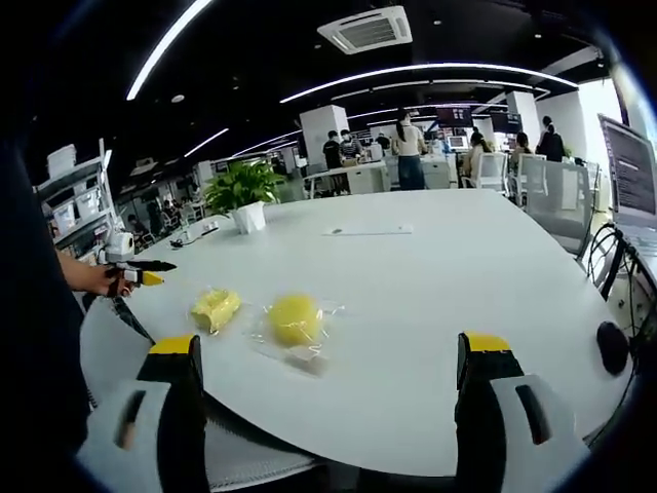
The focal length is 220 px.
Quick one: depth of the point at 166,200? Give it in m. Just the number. 4.84
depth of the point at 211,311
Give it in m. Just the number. 0.35
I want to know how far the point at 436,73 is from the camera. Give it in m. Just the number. 2.95
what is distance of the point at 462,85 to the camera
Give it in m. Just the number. 3.33
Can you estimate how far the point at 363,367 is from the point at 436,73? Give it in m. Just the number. 4.98
